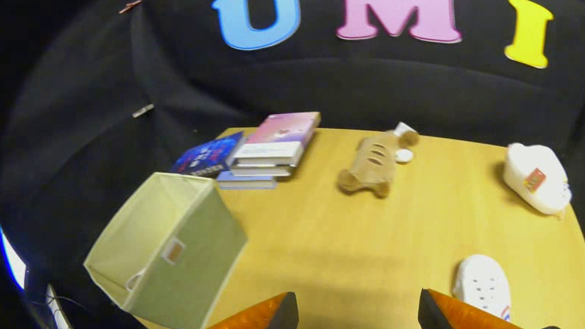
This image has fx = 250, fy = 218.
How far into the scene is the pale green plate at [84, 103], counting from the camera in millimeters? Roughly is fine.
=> I can't answer that: there isn't a pale green plate in the photo.
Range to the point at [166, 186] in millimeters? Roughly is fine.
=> 488 millimetres.
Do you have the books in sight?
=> Yes
